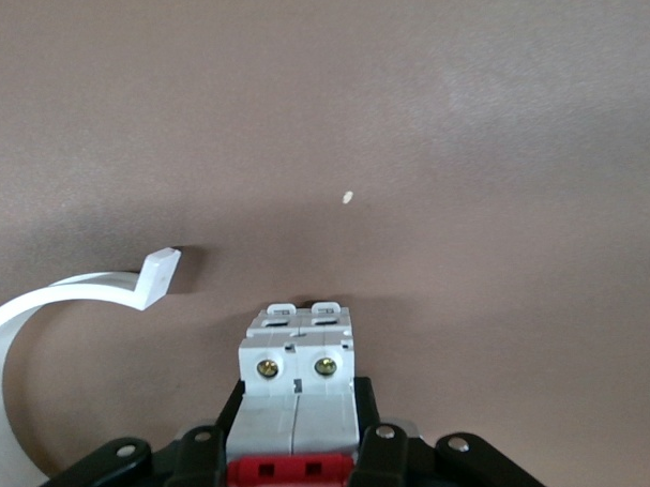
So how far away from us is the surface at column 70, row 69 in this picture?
Around 0.160 m.
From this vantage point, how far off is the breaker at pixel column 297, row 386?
Around 0.129 m.
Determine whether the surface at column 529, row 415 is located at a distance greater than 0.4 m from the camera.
No.
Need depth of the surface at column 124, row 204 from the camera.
Around 0.168 m.
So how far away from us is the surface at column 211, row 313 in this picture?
Around 0.174 m.
